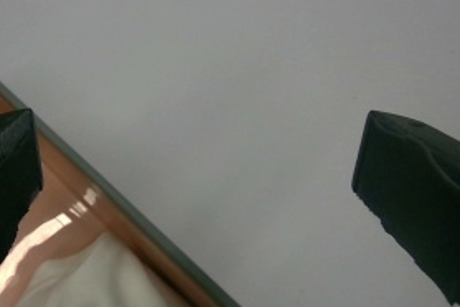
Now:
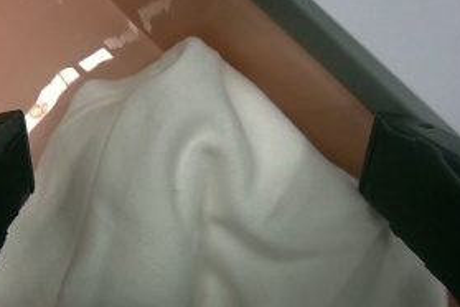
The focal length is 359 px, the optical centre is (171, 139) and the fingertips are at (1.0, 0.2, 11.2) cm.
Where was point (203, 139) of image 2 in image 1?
out of view
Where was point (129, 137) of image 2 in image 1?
out of view
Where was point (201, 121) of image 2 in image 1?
out of view
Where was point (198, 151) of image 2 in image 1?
out of view
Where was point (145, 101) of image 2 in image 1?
[58, 295]
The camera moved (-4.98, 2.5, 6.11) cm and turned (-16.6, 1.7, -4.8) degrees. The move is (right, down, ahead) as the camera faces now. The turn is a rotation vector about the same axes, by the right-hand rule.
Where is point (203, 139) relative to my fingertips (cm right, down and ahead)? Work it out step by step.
Same point in image 1: out of view, so can't triangulate
Depth by eye ≈ 10.3 cm
Right of the camera = (x - centre x) * depth / focal length = (203 - 171) * 10.3 / 359 = 0.9 cm
Down from the camera = (y - centre y) * depth / focal length = (139 - 139) * 10.3 / 359 = 0.0 cm
From the fingertips = (right, down, depth) - fingertips = (0.9, 0.0, 10.3) - (1.0, 0.2, 11.2) = (-0.1, -0.2, -0.9) cm
Between the fingers? yes
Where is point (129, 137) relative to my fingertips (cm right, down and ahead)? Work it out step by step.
Same point in image 1: out of view, so can't triangulate
Depth by eye ≈ 10.9 cm
Right of the camera = (x - centre x) * depth / focal length = (129 - 171) * 10.9 / 359 = -1.3 cm
Down from the camera = (y - centre y) * depth / focal length = (137 - 139) * 10.9 / 359 = -0.1 cm
From the fingertips = (right, down, depth) - fingertips = (-1.3, -0.1, 10.9) - (1.0, 0.2, 11.2) = (-2.3, -0.3, -0.3) cm
Between the fingers? maybe
